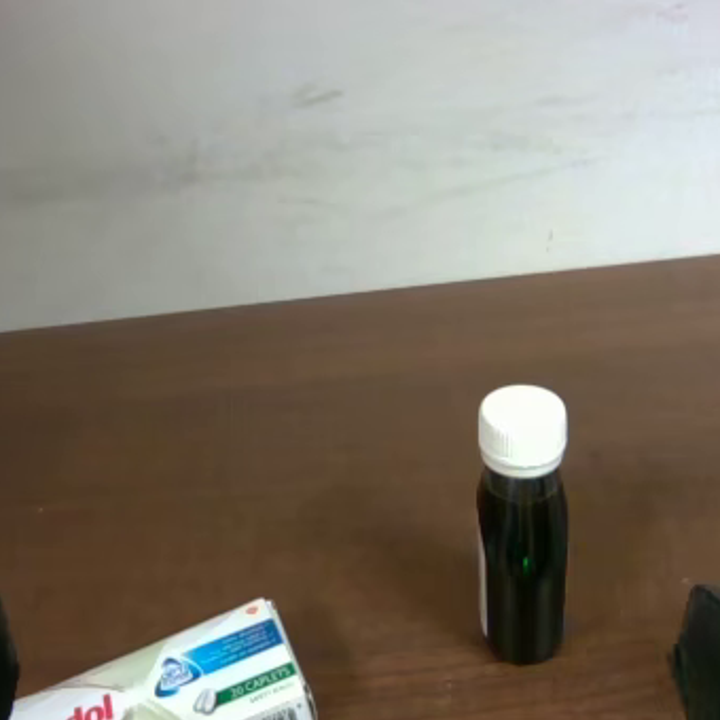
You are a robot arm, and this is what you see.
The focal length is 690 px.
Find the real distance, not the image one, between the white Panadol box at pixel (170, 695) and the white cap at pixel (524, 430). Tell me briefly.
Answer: Somewhere around 16.1 cm.
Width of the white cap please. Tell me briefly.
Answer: Close to 2.9 cm.
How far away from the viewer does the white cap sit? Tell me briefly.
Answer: The camera is 23.3 cm from the white cap.
